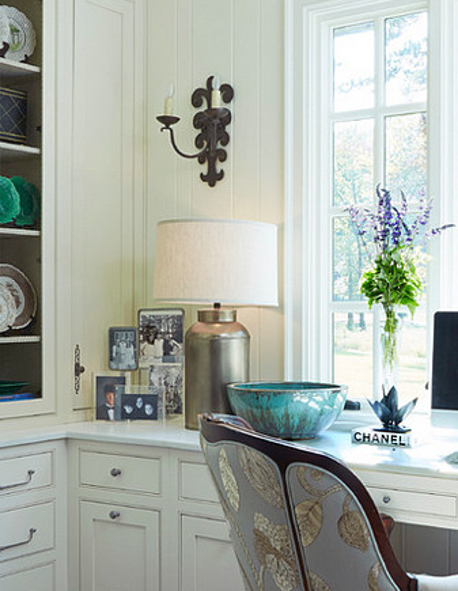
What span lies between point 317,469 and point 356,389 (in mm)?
1659

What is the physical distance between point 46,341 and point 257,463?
1.79 m

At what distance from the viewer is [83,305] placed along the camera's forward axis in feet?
12.2

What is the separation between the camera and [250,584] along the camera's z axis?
2.18 meters

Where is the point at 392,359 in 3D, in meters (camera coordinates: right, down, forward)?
(0.57, 0.22, 3.18)

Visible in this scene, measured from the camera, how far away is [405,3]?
11.2 ft

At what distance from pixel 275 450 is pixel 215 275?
1437mm

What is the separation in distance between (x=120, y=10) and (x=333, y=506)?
2.69 m

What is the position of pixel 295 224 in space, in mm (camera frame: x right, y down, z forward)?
(258, -272, 3571)

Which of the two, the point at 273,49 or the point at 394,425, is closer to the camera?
the point at 394,425

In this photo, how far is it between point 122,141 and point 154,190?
24cm

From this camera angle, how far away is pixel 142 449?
3280 mm

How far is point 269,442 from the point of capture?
1.92 meters

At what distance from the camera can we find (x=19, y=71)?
3512mm

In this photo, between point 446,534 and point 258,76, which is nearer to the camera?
point 446,534

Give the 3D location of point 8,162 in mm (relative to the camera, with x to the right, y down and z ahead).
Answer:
(-818, -493, 3493)

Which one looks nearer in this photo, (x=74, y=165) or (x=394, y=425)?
(x=394, y=425)

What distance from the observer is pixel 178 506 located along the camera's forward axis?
10.4ft

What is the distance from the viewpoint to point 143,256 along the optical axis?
398 cm

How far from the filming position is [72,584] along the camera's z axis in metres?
3.46

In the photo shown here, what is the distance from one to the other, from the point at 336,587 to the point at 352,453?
2.99ft
